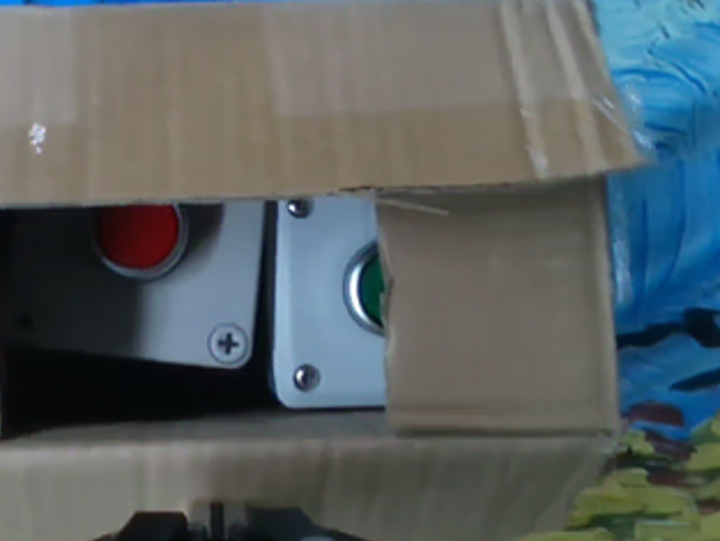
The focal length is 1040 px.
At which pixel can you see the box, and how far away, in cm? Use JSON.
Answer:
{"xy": [182, 95], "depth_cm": 23.9}

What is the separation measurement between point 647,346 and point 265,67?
8.75 inches

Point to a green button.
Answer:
[369,288]

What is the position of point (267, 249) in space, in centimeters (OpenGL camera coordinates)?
(-2.8, 0.6, -31.1)

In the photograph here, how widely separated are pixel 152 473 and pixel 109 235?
0.087m

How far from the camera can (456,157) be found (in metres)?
0.241

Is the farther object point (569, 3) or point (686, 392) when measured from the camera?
point (686, 392)

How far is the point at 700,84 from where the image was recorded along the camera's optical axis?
1.362ft

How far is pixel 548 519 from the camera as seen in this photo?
25.9 centimetres

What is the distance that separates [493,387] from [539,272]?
30 mm

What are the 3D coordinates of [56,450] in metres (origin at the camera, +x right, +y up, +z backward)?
(-0.066, -0.039, -0.222)

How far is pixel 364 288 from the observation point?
31.2 cm

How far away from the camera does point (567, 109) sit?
24.9cm

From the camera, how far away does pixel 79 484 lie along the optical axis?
0.226 metres

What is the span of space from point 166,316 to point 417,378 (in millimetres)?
84

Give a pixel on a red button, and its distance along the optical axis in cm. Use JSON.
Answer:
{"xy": [143, 235], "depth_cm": 29.0}

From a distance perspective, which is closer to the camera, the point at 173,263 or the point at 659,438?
the point at 173,263

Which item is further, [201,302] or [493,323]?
[201,302]

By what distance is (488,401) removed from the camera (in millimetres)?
256

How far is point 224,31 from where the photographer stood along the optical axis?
0.248 metres
